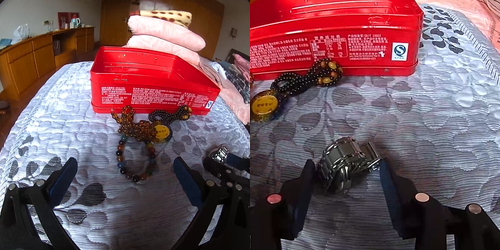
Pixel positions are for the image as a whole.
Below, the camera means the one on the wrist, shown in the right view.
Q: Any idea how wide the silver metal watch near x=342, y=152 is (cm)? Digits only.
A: 2.4
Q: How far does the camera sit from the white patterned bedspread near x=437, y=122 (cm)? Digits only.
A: 14.3
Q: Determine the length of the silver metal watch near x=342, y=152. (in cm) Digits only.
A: 4.2
